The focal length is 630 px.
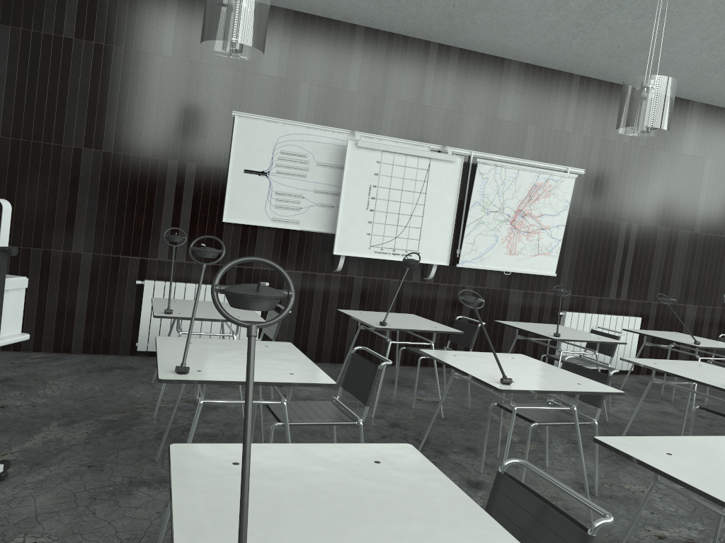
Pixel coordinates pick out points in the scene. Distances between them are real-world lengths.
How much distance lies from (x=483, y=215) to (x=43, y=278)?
13.5ft

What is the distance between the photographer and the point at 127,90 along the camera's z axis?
5.36 metres

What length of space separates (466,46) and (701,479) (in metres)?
5.29

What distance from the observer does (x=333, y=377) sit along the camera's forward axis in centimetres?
557

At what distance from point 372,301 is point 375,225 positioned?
79 cm

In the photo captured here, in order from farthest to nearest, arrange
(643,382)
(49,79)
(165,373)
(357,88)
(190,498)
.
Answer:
(643,382) → (357,88) → (49,79) → (165,373) → (190,498)

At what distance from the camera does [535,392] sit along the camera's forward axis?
285 centimetres

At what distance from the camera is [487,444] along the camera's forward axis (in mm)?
4135

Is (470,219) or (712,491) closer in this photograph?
(712,491)

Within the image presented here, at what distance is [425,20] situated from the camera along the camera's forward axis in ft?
19.4

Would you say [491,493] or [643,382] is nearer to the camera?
[491,493]

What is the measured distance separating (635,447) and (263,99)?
4.59m

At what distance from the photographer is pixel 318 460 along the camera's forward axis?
168 centimetres

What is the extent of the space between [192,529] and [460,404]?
409 centimetres

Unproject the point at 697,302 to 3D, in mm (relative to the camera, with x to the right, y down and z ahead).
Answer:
(4037, 372, 7577)

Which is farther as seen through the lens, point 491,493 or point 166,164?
point 166,164

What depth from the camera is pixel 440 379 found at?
599 centimetres

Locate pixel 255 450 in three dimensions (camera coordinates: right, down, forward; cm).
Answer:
(-29, 49, 170)

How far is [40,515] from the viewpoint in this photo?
2.56 metres

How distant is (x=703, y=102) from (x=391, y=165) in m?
4.09

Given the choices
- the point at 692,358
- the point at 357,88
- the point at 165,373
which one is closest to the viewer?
the point at 165,373

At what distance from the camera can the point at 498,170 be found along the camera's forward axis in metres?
6.36

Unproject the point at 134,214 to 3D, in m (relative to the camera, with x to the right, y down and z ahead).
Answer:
(-1.97, -0.49, 5.44)
